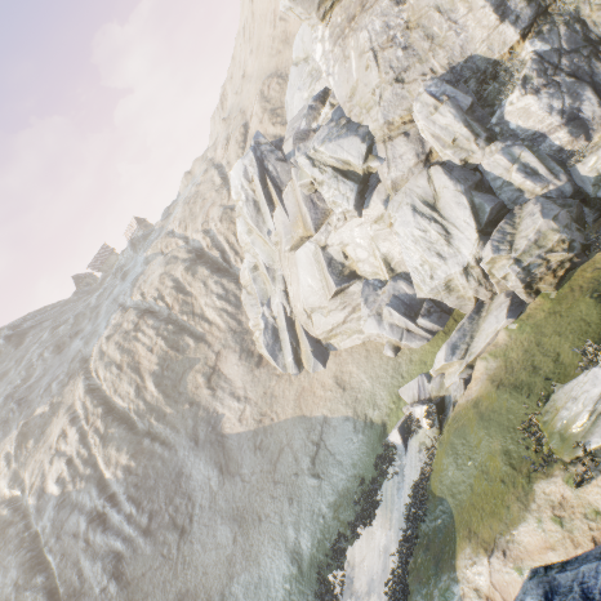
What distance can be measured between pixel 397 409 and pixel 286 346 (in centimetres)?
1073

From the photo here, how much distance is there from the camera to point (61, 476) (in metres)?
37.7

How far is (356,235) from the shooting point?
23796 millimetres

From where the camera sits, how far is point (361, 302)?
23615mm

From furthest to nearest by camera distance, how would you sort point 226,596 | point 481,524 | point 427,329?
point 226,596, point 427,329, point 481,524

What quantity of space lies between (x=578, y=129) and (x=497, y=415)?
37.4 ft

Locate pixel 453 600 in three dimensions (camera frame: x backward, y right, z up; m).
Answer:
(-12.95, 4.64, -8.98)

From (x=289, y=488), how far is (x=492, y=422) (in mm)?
13430

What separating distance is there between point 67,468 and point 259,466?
69.8 feet

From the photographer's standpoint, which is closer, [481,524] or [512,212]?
[481,524]

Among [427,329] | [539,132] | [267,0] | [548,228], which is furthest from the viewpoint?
[267,0]

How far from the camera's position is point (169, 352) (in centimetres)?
3852

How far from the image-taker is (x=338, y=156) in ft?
74.8

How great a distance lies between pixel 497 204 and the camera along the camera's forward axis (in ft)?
56.4

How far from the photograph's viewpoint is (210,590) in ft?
78.8

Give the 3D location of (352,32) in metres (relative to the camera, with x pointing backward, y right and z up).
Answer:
(-21.76, 2.91, 14.87)

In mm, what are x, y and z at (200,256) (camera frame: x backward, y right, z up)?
(-44492, -10647, 4930)

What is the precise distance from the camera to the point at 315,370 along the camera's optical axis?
26.9m

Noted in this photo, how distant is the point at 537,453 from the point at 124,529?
28.3m

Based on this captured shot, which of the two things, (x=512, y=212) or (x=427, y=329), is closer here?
(x=512, y=212)

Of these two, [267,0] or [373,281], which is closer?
[373,281]

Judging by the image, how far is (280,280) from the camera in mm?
30591

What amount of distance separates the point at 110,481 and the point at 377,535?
950 inches
